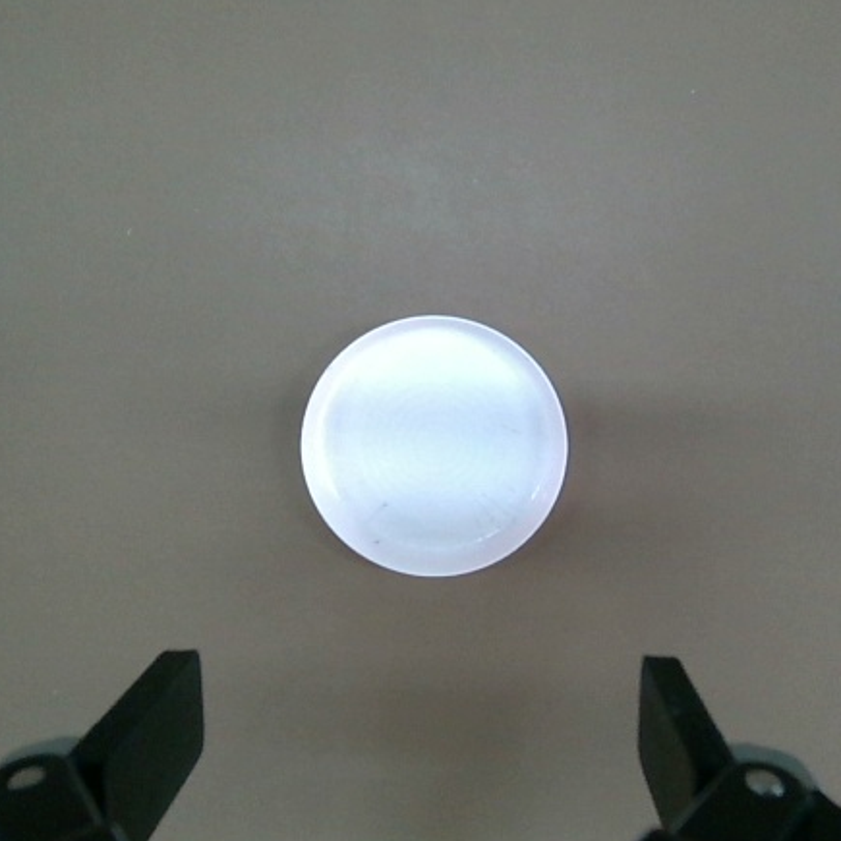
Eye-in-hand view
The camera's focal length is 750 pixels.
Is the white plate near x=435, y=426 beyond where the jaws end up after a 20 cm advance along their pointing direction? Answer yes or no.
Yes.
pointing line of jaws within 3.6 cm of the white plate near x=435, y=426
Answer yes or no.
Yes.
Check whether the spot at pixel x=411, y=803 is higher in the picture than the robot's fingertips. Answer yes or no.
No.
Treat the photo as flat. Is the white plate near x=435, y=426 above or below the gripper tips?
Above.
